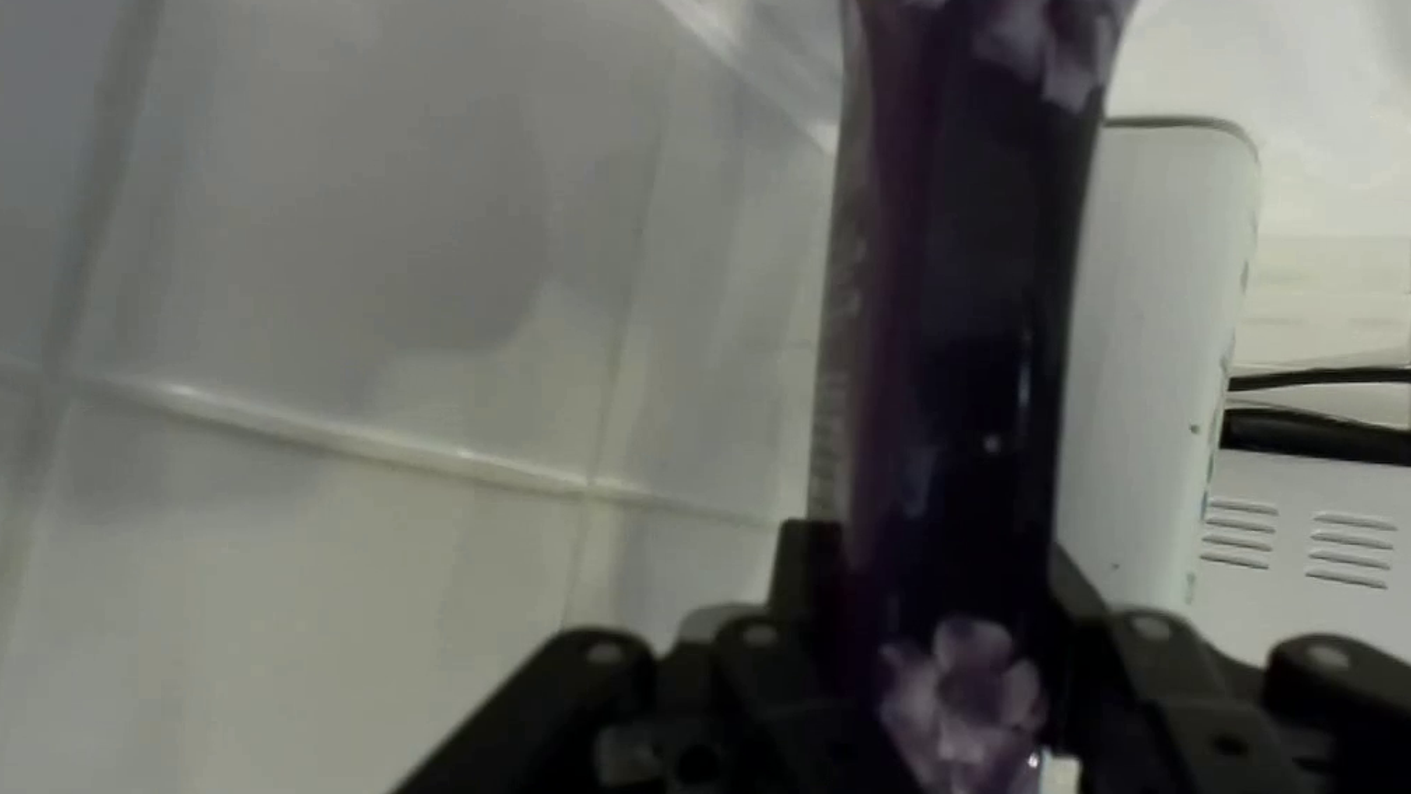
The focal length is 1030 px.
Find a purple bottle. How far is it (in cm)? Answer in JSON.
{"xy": [979, 34], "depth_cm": 12.2}
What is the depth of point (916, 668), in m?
0.128
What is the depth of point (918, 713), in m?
0.128
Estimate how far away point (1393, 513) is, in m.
0.523
